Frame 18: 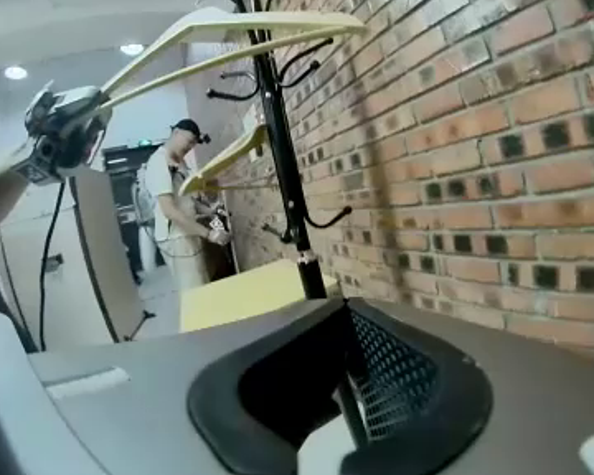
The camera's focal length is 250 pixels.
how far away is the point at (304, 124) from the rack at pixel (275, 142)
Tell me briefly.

Roughly 446 millimeters in a straight line.

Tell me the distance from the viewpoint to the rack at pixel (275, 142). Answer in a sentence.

I'd estimate 526 millimeters.

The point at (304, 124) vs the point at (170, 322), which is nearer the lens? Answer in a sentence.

The nearer one is the point at (304, 124).

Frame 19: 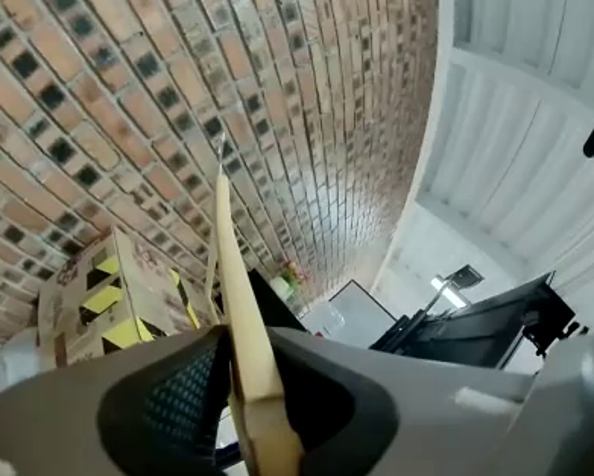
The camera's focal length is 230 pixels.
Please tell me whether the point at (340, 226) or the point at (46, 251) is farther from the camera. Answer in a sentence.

The point at (340, 226) lies farther out.

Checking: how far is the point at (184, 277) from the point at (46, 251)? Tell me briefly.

Roughly 464 millimeters in a straight line.

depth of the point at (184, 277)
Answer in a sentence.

The depth is 759 millimeters.

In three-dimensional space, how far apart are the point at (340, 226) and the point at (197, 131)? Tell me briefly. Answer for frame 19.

About 1066 millimeters.

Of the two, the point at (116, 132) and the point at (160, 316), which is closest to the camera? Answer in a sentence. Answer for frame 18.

I'd say the point at (160, 316).

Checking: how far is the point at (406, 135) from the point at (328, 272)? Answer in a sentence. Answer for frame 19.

That's roughly 1099 millimeters.

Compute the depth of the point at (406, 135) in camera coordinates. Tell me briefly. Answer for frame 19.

Estimated at 1263 millimeters.

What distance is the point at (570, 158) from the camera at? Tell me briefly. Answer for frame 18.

226 millimeters or so.

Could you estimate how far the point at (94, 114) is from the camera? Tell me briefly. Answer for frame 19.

Estimated at 286 millimeters.

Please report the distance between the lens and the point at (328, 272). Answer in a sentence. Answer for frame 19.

That's 1833 millimeters.

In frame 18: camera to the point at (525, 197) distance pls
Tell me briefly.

Approximately 313 millimeters.

